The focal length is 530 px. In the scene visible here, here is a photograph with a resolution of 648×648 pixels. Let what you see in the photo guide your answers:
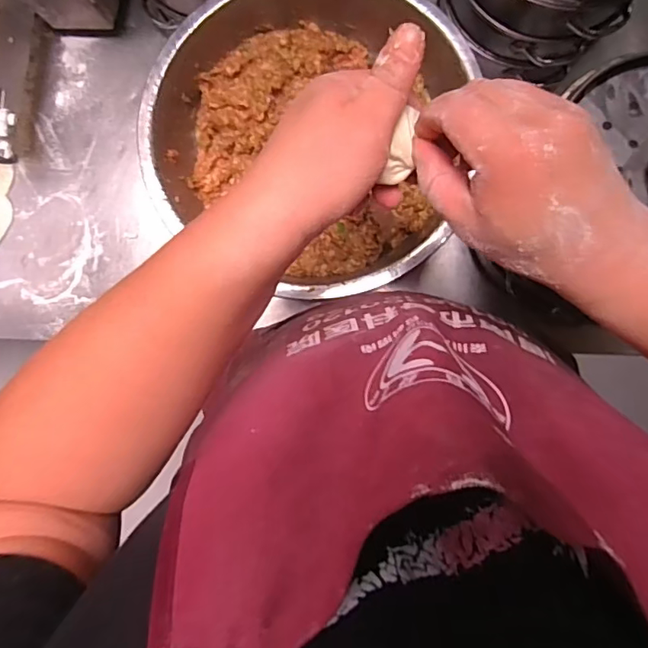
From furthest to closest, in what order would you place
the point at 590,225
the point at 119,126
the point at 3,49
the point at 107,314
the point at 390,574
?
the point at 119,126 > the point at 3,49 > the point at 107,314 > the point at 590,225 > the point at 390,574

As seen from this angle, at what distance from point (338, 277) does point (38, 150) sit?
0.419 metres

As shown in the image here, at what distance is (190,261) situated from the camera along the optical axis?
0.837ft

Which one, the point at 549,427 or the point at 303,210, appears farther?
the point at 549,427

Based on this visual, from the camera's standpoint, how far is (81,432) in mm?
277

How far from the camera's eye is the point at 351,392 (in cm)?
29.9

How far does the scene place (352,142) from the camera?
9.47 inches

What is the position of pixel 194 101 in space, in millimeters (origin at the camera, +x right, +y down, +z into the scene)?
(-150, -258, 567)

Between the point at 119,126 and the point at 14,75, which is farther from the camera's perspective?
the point at 119,126

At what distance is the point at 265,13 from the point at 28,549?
1.751ft

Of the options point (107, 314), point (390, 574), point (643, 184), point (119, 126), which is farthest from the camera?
point (119, 126)

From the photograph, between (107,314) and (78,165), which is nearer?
(107,314)

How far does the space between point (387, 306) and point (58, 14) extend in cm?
54.8

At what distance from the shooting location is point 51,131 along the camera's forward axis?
2.105 feet

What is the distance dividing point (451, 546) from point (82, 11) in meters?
0.658

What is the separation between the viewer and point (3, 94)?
552mm

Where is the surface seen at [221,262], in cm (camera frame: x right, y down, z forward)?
(-4.9, -3.2, 25.2)

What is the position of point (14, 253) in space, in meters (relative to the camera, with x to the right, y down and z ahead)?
(-0.381, -0.092, 0.643)

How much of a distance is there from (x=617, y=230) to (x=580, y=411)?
10.5cm

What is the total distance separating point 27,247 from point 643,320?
25.67 inches

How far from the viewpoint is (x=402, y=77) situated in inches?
9.59

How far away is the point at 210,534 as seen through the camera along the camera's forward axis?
0.223m

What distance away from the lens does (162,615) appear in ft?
0.648
